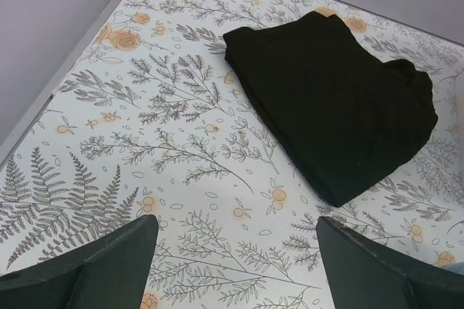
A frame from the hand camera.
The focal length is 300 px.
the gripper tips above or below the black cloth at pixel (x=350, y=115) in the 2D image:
below
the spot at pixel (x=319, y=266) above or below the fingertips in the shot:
below
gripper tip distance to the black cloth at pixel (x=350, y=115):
8.3 inches
